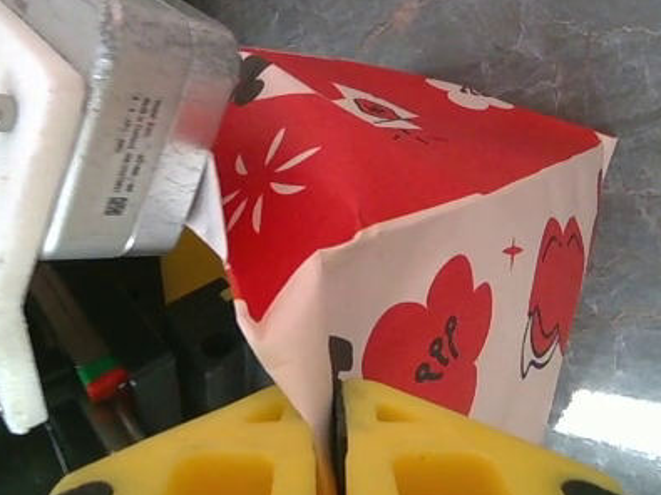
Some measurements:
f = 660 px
Need to align with the red-and-white paper gift bag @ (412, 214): what's my horizontal and vertical correction? (in cm)
right: 1.2 cm, up: 1.9 cm

How far in front of the end effector tip, along its axis, is the red-and-white paper gift bag? (in cm)
about 2.3 cm

